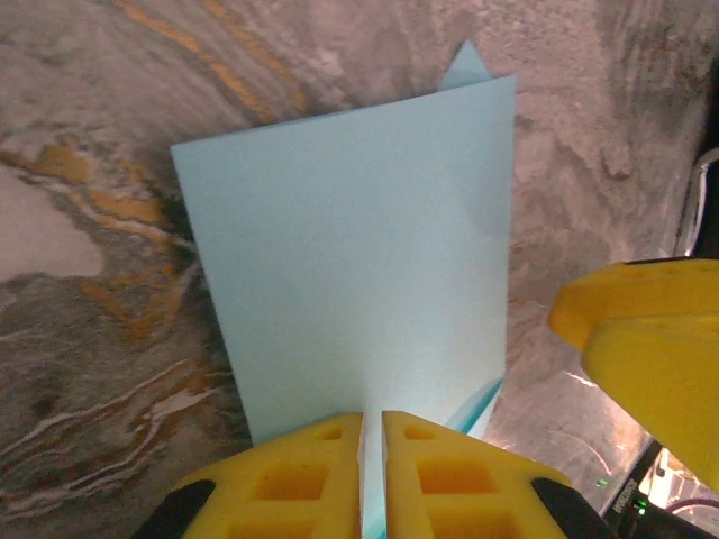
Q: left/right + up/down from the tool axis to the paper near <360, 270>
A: 0.2cm to the left, then 3.2cm up.
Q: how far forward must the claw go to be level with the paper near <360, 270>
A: 1.3cm.
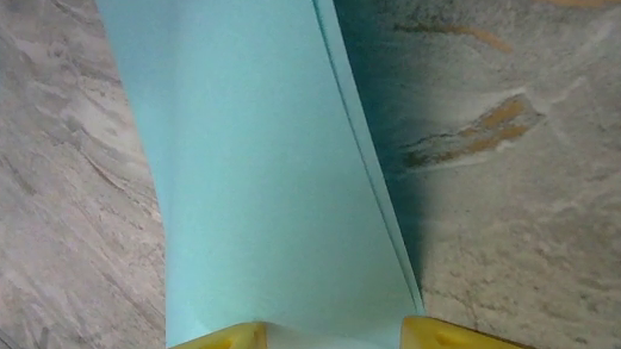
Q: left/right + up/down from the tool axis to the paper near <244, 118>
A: 1.9cm to the left, then 3.9cm up.
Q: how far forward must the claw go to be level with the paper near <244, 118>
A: 2.3cm.
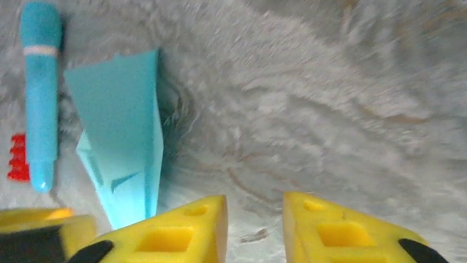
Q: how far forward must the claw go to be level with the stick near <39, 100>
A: 25.9cm.
